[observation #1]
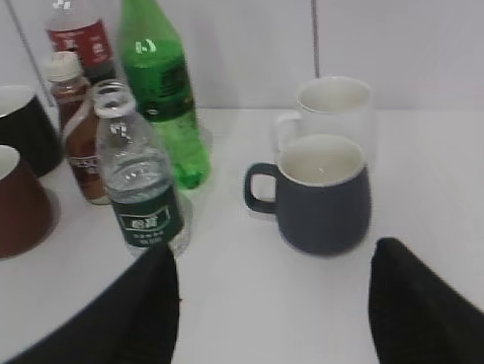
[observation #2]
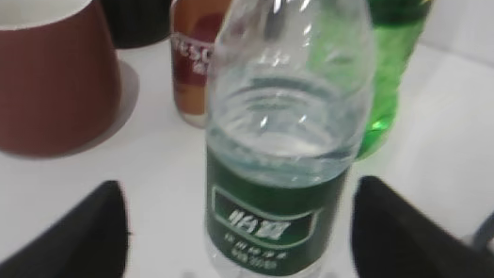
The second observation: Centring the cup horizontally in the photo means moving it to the right.
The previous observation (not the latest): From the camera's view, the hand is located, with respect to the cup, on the left.
